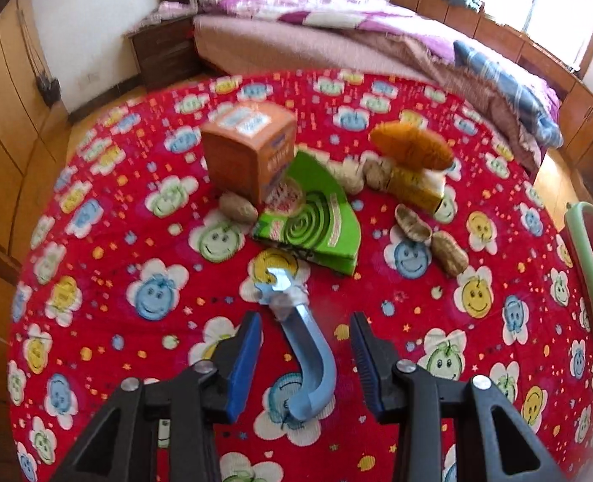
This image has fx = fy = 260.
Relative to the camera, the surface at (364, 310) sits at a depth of 136 mm.
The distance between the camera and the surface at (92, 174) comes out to 195 mm.
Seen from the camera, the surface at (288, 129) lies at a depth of 149 mm.
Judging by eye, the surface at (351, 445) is 96 mm from the camera.
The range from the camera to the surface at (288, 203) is 167 mm.
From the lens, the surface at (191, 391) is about 63 mm away.
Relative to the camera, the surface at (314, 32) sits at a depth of 761 mm.
